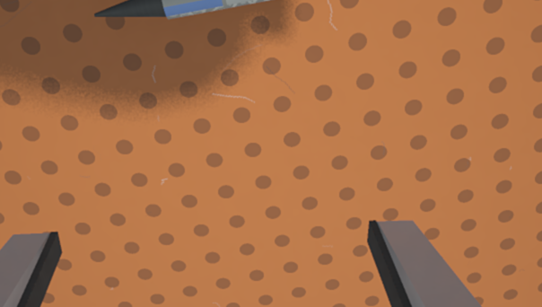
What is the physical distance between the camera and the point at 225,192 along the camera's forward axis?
0.341 m

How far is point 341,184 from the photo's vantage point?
1.128ft

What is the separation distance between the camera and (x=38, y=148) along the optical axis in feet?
1.041

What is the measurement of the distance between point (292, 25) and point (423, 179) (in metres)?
0.125

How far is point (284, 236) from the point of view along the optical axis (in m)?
0.361

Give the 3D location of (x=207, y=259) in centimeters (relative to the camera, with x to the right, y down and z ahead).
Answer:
(-4.0, 6.8, 36.6)

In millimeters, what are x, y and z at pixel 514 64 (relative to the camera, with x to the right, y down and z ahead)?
(129, -47, 313)

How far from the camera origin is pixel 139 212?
1.127 feet

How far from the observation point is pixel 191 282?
1.228 feet

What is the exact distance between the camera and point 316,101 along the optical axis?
1.035 ft

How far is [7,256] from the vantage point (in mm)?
100

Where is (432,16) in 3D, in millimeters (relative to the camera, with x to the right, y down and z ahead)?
(81, -69, 297)

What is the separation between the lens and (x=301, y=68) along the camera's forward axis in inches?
12.02

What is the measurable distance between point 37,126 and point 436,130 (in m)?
0.222
